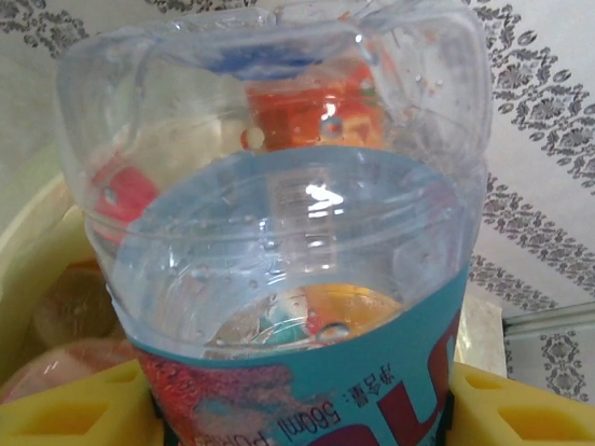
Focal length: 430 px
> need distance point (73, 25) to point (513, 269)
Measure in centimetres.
72.5 centimetres.
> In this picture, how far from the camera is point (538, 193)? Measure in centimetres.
54.2 centimetres.
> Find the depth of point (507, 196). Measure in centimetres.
55.7 centimetres.
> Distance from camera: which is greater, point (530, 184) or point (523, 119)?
Point (530, 184).
